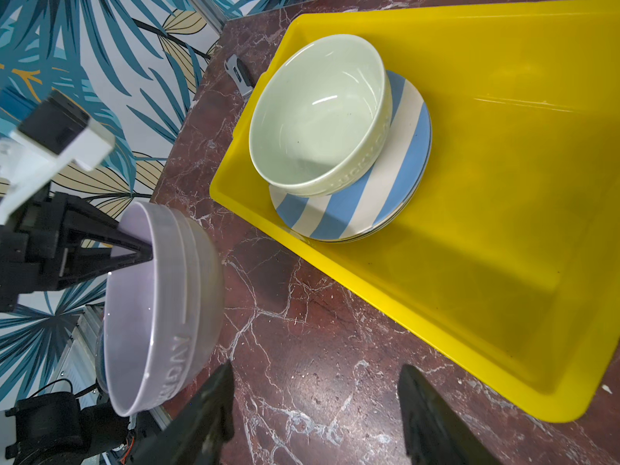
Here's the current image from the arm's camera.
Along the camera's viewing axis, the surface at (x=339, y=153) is 31 cm out.
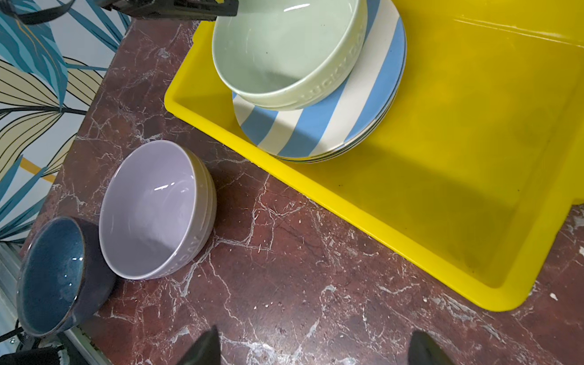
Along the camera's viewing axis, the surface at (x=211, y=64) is 36 cm out.
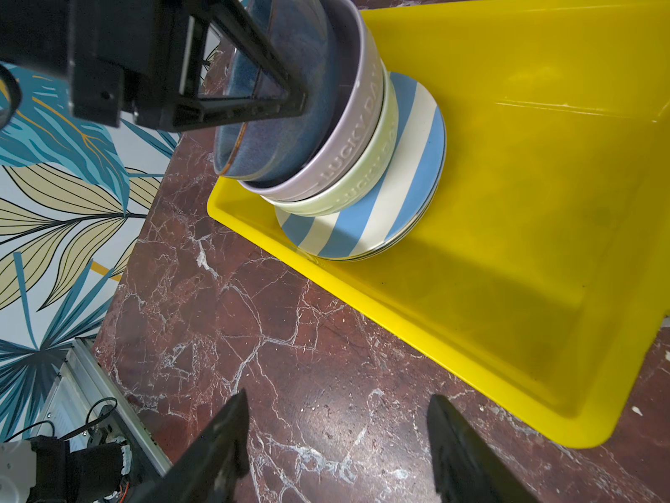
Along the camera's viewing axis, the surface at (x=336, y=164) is 20 cm out.
